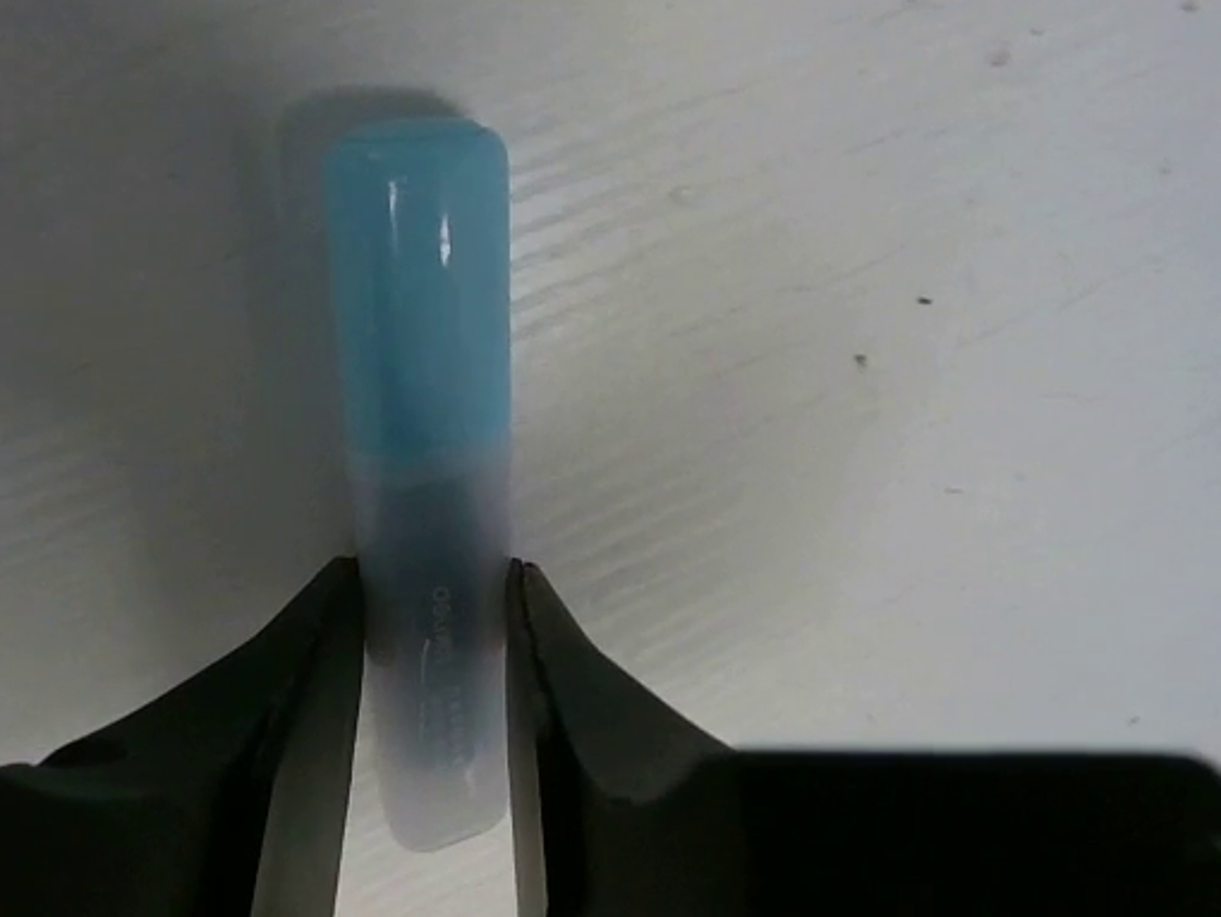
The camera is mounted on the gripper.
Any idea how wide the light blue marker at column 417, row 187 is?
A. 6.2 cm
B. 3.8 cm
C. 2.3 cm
C.
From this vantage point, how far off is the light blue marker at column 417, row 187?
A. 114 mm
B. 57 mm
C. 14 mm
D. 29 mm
A.
